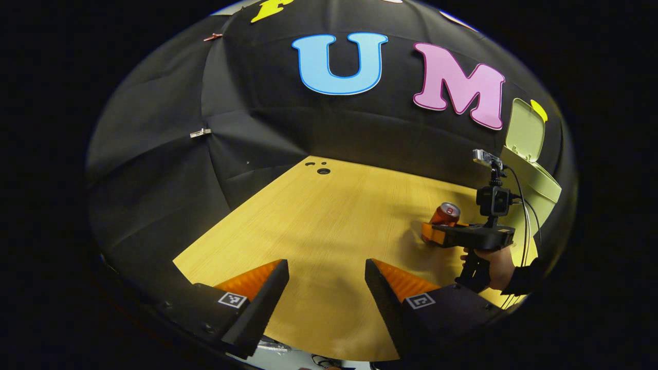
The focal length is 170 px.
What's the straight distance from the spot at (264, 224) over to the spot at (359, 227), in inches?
9.5 in

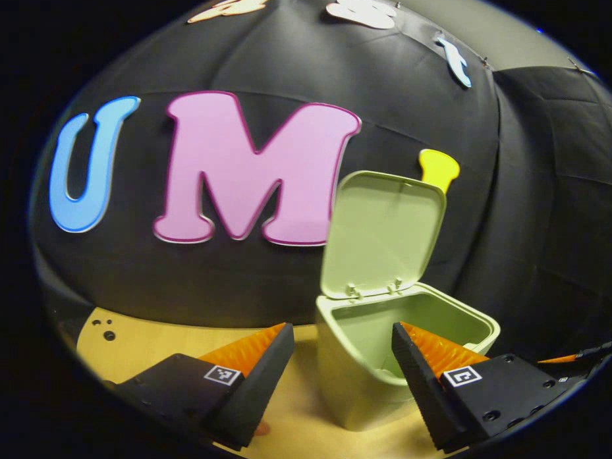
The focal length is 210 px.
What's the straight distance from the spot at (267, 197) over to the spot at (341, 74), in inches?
13.1 in

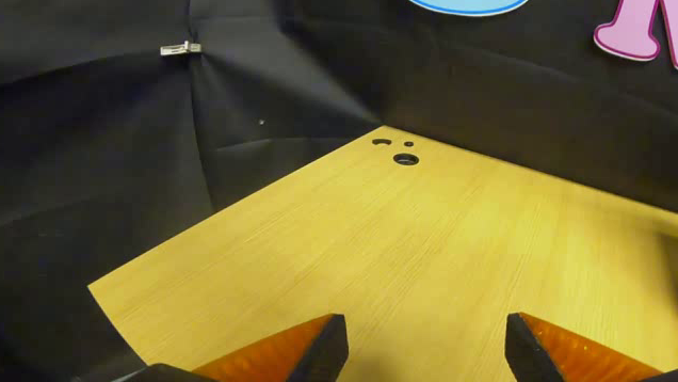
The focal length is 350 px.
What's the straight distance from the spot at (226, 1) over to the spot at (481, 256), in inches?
30.9 in

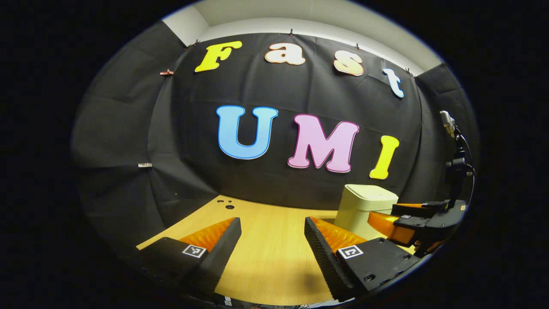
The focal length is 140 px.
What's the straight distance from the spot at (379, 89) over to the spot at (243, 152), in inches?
37.9 in

